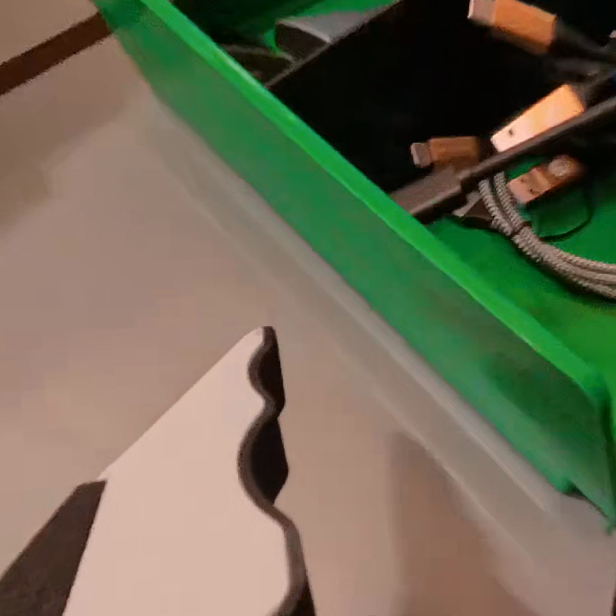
- How far into the scene is the point at (413, 83), counting from the camera, in centimeters? Roughly is fine. Answer in a sentence.
- The point at (413, 83) has a depth from the camera of 22 cm.
- Under 16 cm from the camera, the point at (49, 399)?
- nope
- Find out if the point at (518, 321) is farther than 5 cm from the camera
- yep
